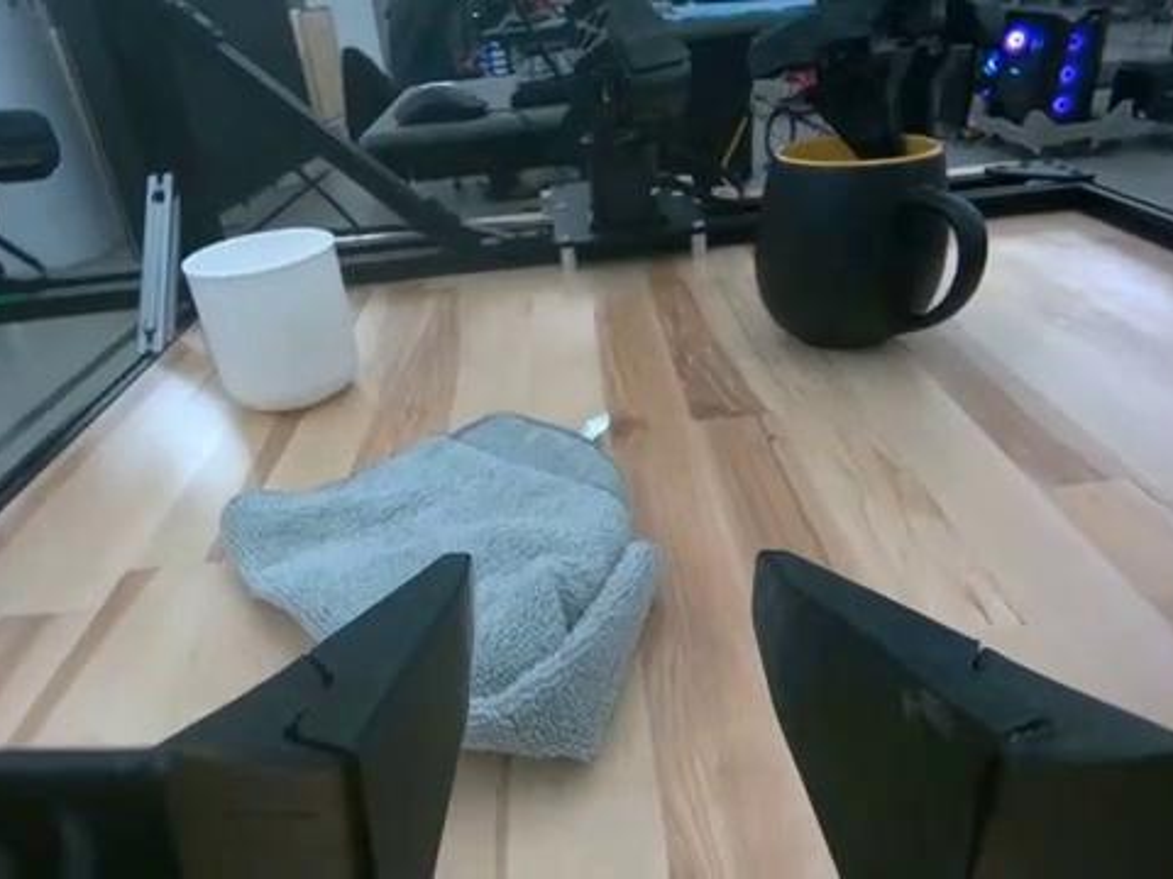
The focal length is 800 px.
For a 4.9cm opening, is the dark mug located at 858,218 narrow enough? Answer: No
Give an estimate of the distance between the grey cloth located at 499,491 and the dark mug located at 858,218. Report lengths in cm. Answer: 24.0
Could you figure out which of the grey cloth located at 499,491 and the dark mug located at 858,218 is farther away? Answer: dark mug
